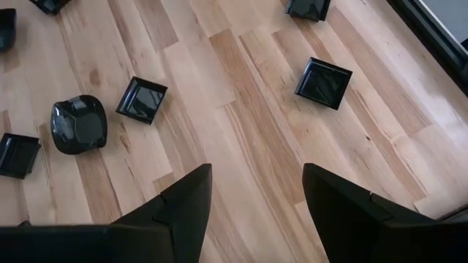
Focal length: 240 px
| the glossy black mini plate @ <143, 96> camera depth | 35.8 centimeters |
| side offset from the jaws to the square plate @ <20, 147> | 34.7 centimeters to the left |
| the square plate @ <20, 147> approach depth from the fingertips | 23.2 centimeters |
| the glossy black mini plate @ <143, 96> L/R of the fingertips | Left |
